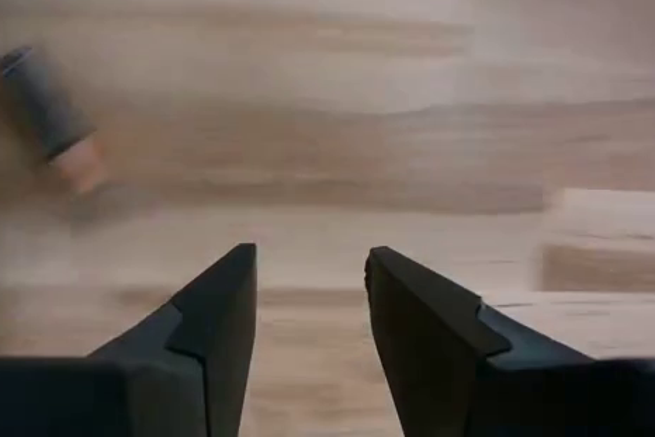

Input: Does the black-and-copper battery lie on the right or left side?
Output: Left.
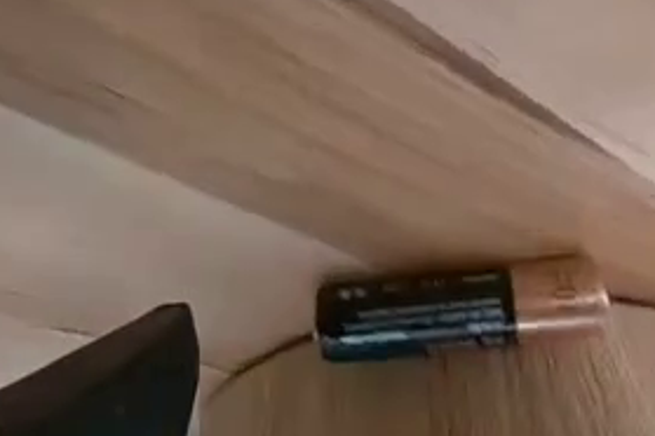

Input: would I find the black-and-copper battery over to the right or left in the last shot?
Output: Right.
